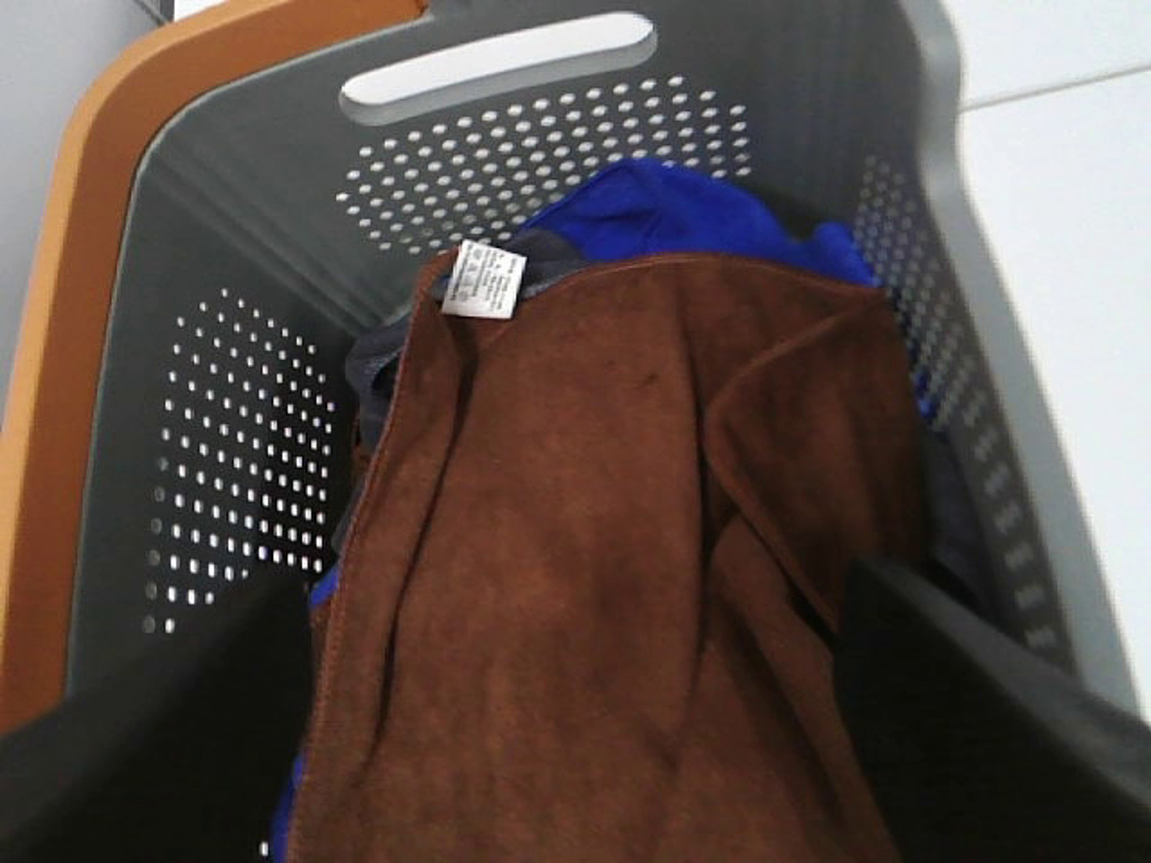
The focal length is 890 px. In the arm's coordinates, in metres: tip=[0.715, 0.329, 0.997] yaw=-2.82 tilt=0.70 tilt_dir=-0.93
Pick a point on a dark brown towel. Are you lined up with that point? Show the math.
Dark brown towel: at (612, 594)
Where the gripper would land if lowered vertically: (686, 647)
Error right in the picture ≈ -0.023 m
Error up in the picture ≈ 0.016 m
Picture right, in the arm's axes = (cos(yaw), sin(yaw)) = (cos(-2.82), sin(-2.82)) = (-0.949, -0.316)
Picture up, in the arm's axes = (-sin(yaw), cos(yaw)) = (0.316, -0.949)
Move = error right * picture right + error up * picture up = -0.023 * (-0.949, -0.316) + 0.016 * (0.316, -0.949) = (0.027, -0.008) m
New position = tip + move = (0.715, 0.329) + (0.027, -0.008) = (0.742, 0.321) m
Distance to move = sqrt(0.027^2 + (-0.008)^2) = 0.028 m
Lined up (within 0.02 m)? 0.028 >= 0.02, so no
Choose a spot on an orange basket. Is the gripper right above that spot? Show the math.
Orange basket: at (72, 360)
Where the gripper would land if lowered vertically: (686, 647)
Error right in the picture ≈ -0.175 m
Error up in the picture ≈ 0.080 m
Picture right, in the arm's axes = (cos(yaw), sin(yaw)) = (cos(-2.82), sin(-2.82)) = (-0.949, -0.316)
Picture up, in the arm's axes = (-sin(yaw), cos(yaw)) = (0.316, -0.949)
Move = error right * picture right + error up * picture up = -0.175 * (-0.949, -0.316) + 0.080 * (0.316, -0.949) = (0.191, -0.021) m
New position = tip + move = (0.715, 0.329) + (0.191, -0.021) = (0.906, 0.308) m
Distance to move = sqrt(0.191^2 + (-0.021)^2) = 0.192 m
Lined up (within 0.02 m)? 0.192 >= 0.02, so no
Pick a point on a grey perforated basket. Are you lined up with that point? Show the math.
Grey perforated basket: at (234, 450)
Where the gripper would land if lowered vertically: (686, 647)
Error right in the picture ≈ -0.169 m
Error up in the picture ≈ 0.070 m
Picture right, in the arm's axes = (cos(yaw), sin(yaw)) = (cos(-2.82), sin(-2.82)) = (-0.949, -0.316)
Picture up, in the arm's axes = (-sin(yaw), cos(yaw)) = (0.316, -0.949)
Move = error right * picture right + error up * picture up = -0.169 * (-0.949, -0.316) + 0.070 * (0.316, -0.949) = (0.183, -0.013) m
New position = tip + move = (0.715, 0.329) + (0.183, -0.013) = (0.898, 0.316) m
Distance to move = sqrt(0.183^2 + (-0.013)^2) = 0.183 m
Lined up (within 0.02 m)? 0.183 >= 0.02, so no
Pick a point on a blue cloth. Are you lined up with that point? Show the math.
Blue cloth: at (648, 207)
Where the gripper would land if lowered vertically: (686, 647)
Error right in the picture ≈ -0.020 m
Error up in the picture ≈ 0.178 m
Picture right, in the arm's axes = (cos(yaw), sin(yaw)) = (cos(-2.82), sin(-2.82)) = (-0.949, -0.316)
Picture up, in the arm's axes = (-sin(yaw), cos(yaw)) = (0.316, -0.949)
Move = error right * picture right + error up * picture up = -0.020 * (-0.949, -0.316) + 0.178 * (0.316, -0.949) = (0.075, -0.163) m
New position = tip + move = (0.715, 0.329) + (0.075, -0.163) = (0.790, 0.166) m
Distance to move = sqrt(0.075^2 + (-0.163)^2) = 0.179 m
Lined up (within 0.02 m)? 0.179 >= 0.02, so no
